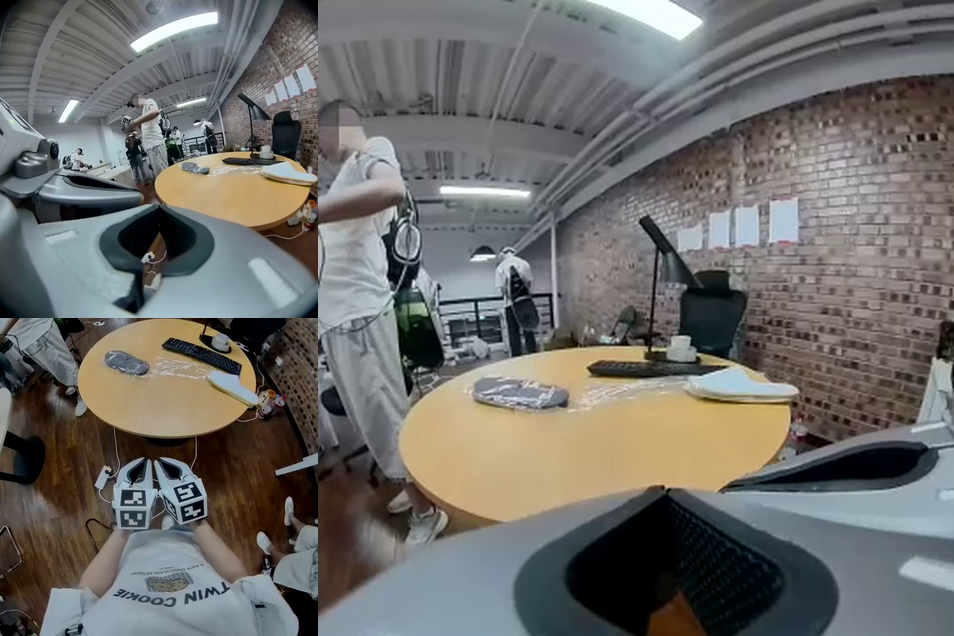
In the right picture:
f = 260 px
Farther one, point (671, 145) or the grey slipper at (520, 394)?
point (671, 145)
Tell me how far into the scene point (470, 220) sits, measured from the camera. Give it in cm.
487 centimeters
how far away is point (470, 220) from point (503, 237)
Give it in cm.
76 centimeters
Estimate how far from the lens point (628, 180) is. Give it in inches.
125 inches
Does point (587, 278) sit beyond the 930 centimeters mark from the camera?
no
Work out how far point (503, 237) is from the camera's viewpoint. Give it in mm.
5336 millimeters
